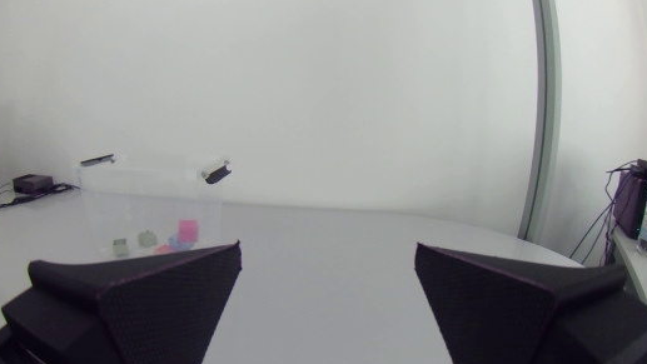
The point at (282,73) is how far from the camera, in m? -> The camera is 0.74 m from the point at (282,73).
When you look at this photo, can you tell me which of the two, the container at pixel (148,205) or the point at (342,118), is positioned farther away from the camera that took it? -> Probably the point at (342,118).
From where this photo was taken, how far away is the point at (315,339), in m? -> I'd estimate 0.31 m.
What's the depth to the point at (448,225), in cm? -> Maybe 70 cm.
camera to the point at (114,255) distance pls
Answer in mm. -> The point at (114,255) sits about 425 mm away.
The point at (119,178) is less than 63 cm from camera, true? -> Yes.
